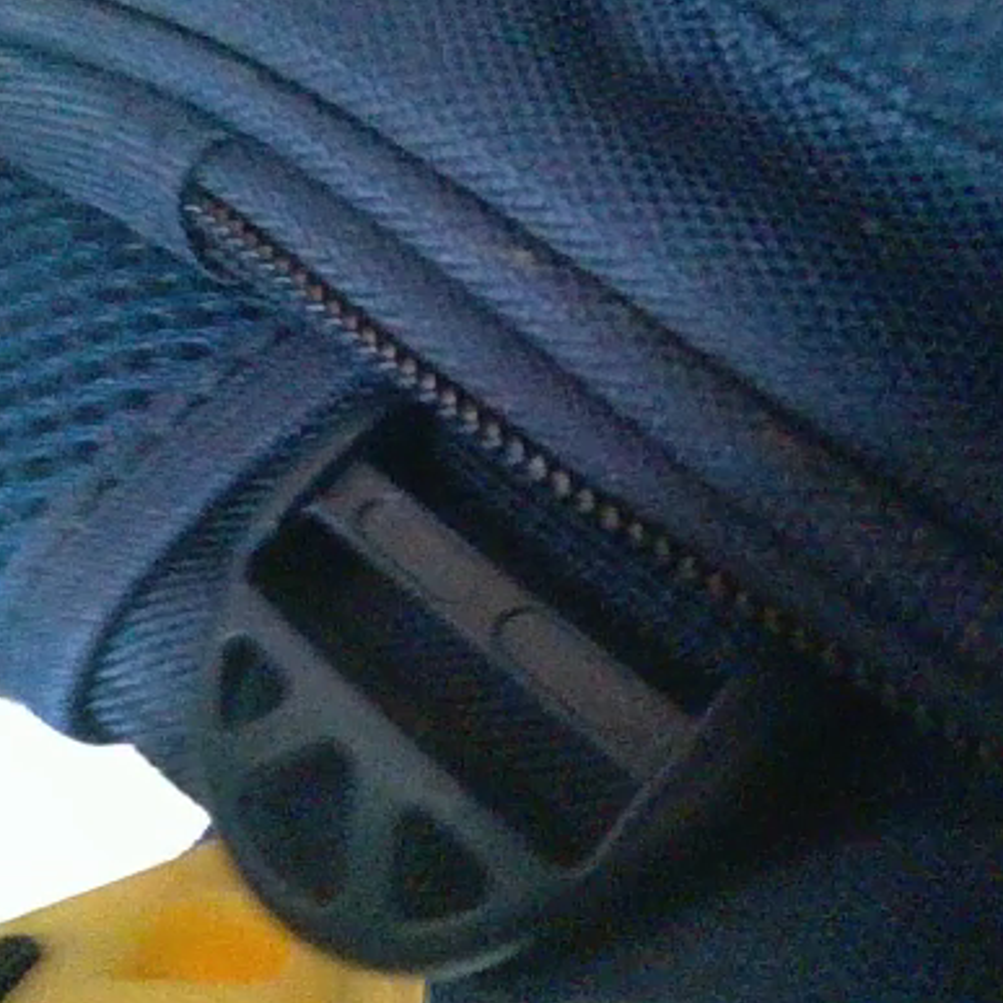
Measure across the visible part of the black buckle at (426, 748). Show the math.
Physical span: about 2.7 cm
Edges: (298, 928), (542, 587)
Span in pixels = sqrt((542 - 298)^2 + (928 - 587)^2) = 419 px
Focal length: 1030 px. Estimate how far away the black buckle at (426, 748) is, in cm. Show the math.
Distance from the camera = focal length * physical span / span in pixels = 1030 * 2.7 / 419 = 6.6 cm
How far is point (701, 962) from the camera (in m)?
0.062
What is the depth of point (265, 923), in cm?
7.1
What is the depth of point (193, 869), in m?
0.073
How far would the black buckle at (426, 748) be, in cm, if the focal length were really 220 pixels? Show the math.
Distance from the camera = focal length * physical span / span in pixels = 220 * 2.7 / 419 = 1.4 cm
